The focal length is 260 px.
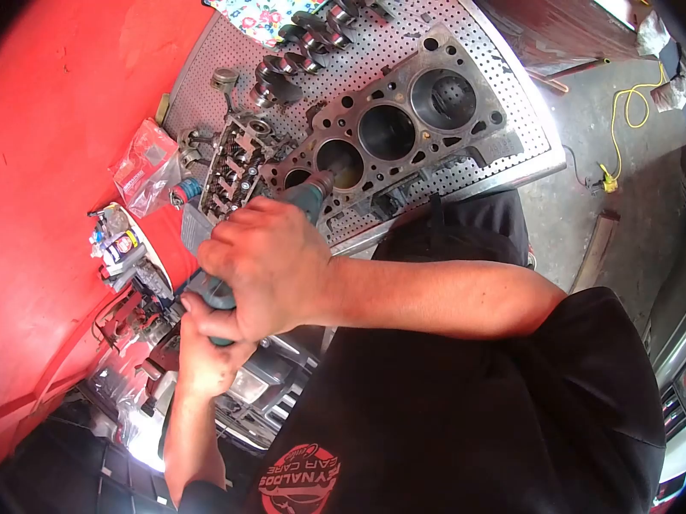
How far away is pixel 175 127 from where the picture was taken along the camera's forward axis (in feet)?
2.377

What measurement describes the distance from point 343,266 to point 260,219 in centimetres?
7.5

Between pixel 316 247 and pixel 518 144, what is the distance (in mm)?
239

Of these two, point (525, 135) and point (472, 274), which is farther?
point (525, 135)

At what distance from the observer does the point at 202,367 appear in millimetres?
203

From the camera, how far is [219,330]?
167 mm

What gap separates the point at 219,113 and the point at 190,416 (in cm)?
77.2

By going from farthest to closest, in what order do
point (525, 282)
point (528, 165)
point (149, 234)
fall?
point (149, 234)
point (528, 165)
point (525, 282)

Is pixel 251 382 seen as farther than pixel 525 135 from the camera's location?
Yes

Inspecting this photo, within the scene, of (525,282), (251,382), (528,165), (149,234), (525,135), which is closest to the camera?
(525,282)

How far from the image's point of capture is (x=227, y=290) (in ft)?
0.572

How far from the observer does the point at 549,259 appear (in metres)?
1.074

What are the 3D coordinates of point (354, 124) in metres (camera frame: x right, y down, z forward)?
(0.014, -0.163, 0.296)

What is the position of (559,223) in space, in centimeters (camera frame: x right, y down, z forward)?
(104.2, -17.5, 94.7)

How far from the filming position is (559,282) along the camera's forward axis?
1.085 m

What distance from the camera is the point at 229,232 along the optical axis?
0.582 feet

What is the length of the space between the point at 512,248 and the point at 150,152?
1.128 metres

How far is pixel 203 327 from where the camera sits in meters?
0.162

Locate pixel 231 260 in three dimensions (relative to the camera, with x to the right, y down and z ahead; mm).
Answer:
(-71, 2, 158)

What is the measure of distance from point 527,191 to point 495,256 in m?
0.918

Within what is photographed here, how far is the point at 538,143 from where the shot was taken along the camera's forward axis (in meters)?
0.380

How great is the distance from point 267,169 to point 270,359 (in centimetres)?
142.1
